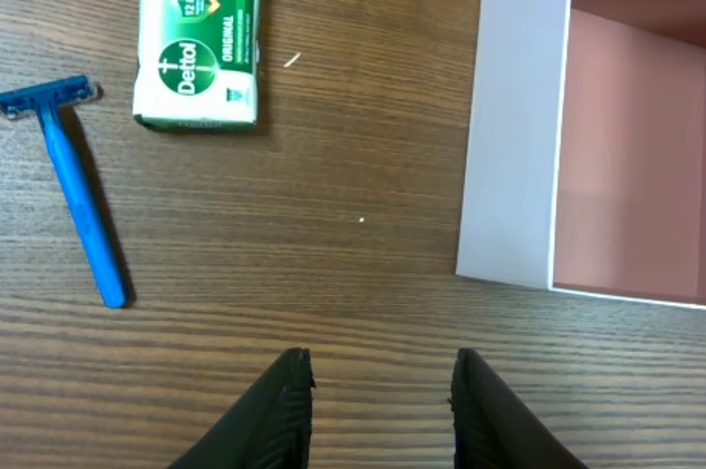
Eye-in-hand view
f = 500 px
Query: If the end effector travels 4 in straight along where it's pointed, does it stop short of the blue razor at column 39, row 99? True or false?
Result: True.
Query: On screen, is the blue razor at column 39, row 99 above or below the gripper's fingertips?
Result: Above.
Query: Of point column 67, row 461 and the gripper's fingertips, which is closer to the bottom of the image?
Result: Point column 67, row 461.
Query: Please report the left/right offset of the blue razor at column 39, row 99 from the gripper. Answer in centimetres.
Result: left: 16.2
